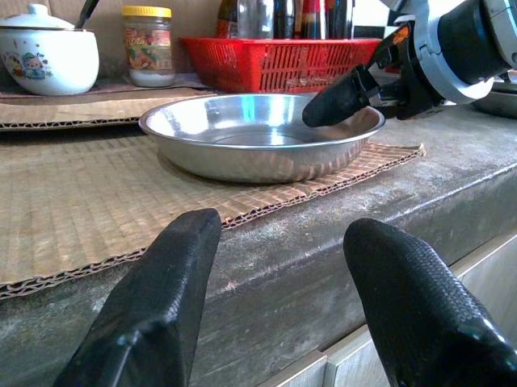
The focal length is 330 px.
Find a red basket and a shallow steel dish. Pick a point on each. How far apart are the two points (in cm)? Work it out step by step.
Red basket: at (229, 64), depth ≈ 49.5 cm
Shallow steel dish: at (241, 137), depth ≈ 26.9 cm
Offset across the image ≈ 15.1 cm
Depth offset = 49.5 − 26.9 = 22.6 cm
Total distance = √(offset across the image² + depth offset²) = √(15.1² + 22.6²) = 27.2 cm
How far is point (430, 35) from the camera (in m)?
0.187
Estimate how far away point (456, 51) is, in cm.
18.2
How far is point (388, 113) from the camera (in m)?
0.231
